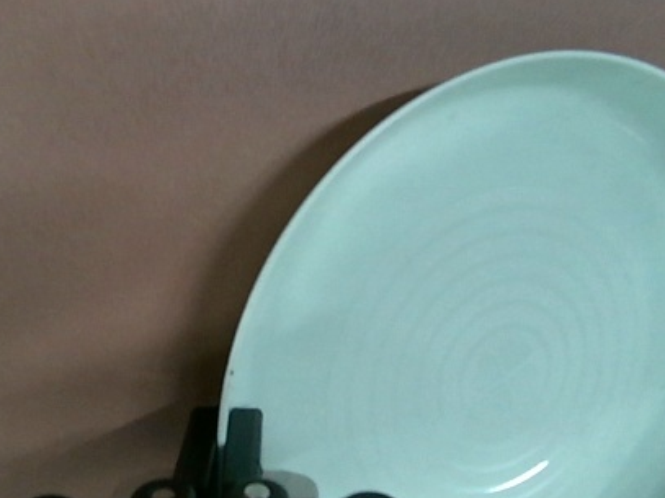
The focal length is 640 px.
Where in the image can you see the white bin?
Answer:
No white bin in view, so I can't say.
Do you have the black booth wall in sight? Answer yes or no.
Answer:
no
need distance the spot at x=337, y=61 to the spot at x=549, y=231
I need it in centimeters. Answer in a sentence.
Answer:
The spot at x=337, y=61 and the spot at x=549, y=231 are 7.4 cm apart.
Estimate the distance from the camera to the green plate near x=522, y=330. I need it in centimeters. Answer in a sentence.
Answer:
In camera coordinates, the green plate near x=522, y=330 has a depth of 18.4 cm.
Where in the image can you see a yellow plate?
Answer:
The camera can't see the yellow plate from here.
